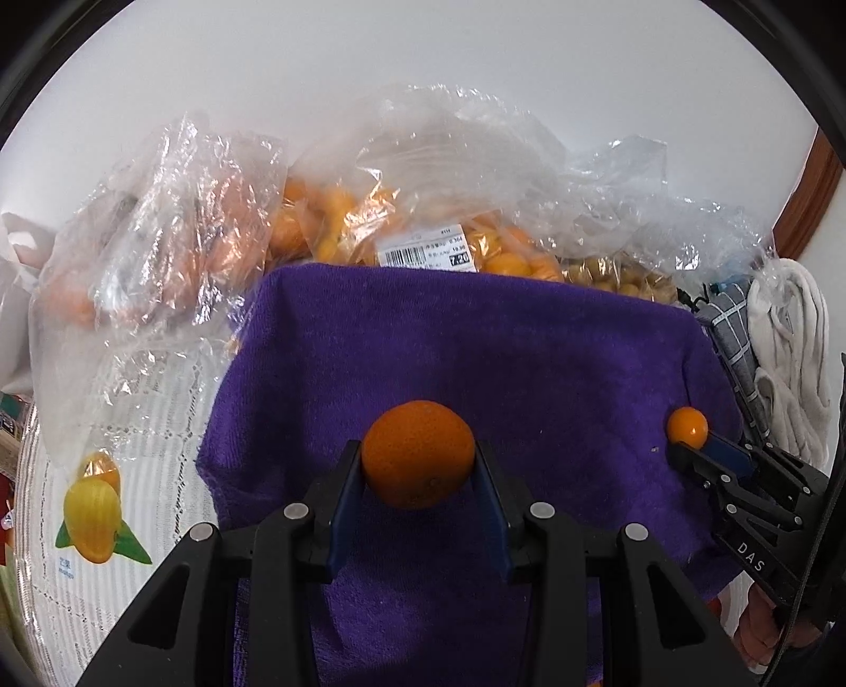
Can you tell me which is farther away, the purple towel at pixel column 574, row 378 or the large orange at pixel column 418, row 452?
The purple towel
